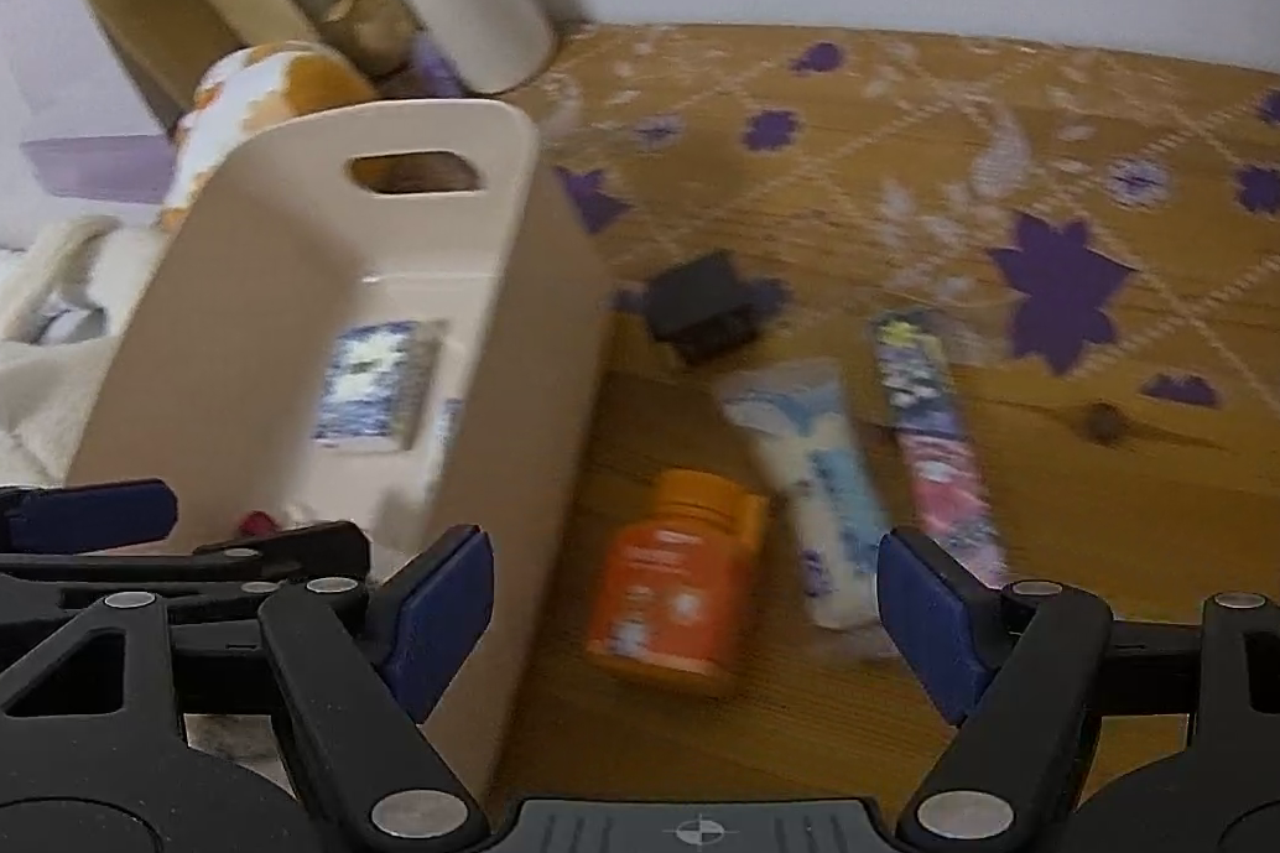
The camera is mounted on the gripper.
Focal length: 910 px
1. Sorting the tube and the black block @ column 703, row 307 by pixel row counted from the top, largest first, which ends up first in the list: the tube or the black block @ column 703, row 307?
the tube
2. If you spun the picture half a turn, which of the tube or the black block @ column 703, row 307 would sit higher in the frame?
the tube
